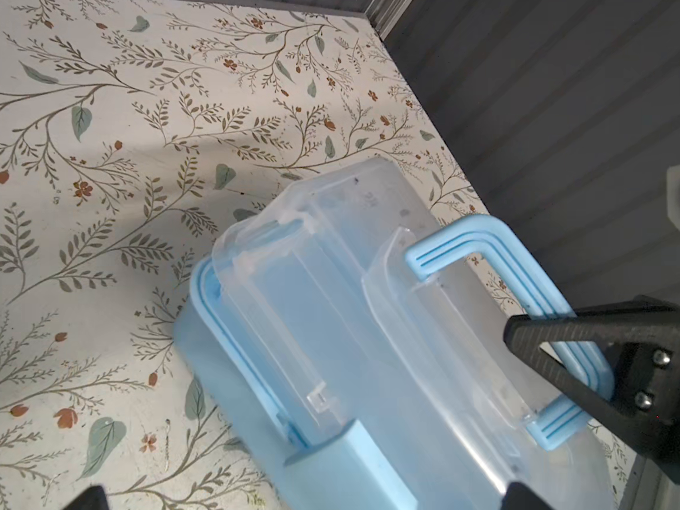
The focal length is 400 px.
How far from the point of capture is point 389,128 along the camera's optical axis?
56.0 centimetres

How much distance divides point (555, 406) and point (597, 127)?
0.48 metres

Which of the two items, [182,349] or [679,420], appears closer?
[679,420]

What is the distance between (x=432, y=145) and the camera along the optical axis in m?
0.60

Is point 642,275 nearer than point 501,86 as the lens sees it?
Yes

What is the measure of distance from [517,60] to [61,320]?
25.45 inches

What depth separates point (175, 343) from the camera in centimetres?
26.5

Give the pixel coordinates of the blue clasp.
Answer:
(349, 480)

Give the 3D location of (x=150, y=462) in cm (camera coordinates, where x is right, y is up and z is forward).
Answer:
(-11.9, -12.2, 23.2)

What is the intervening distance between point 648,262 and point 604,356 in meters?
0.43

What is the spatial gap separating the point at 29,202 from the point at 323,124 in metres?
0.32

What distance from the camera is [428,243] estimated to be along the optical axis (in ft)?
0.72

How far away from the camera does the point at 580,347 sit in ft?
0.72

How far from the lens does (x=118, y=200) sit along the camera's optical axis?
294mm

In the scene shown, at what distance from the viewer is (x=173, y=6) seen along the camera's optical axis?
16.57 inches

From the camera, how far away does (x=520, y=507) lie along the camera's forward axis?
8.7cm

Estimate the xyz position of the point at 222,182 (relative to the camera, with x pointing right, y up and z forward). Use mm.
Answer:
(-109, 62, 359)

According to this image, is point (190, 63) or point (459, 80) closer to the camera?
point (190, 63)
